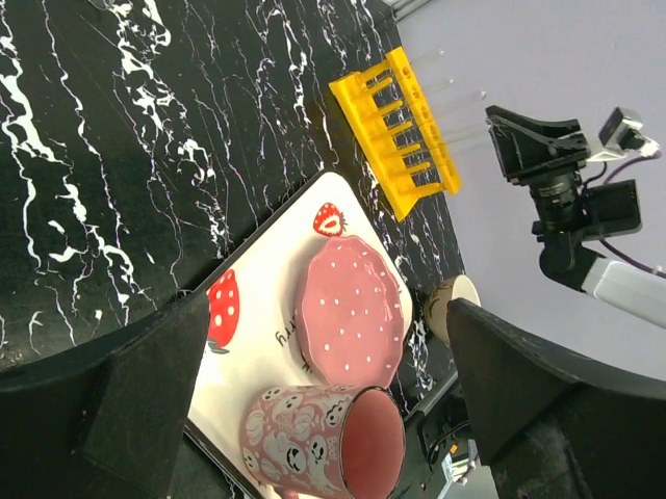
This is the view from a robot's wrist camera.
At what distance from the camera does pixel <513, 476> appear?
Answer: 0.097 meters.
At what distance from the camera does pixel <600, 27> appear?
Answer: 0.702 meters.
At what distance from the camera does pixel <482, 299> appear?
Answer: 0.913 meters.
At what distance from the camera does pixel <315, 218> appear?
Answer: 0.495 meters.
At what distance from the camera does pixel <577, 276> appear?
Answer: 0.529 meters.
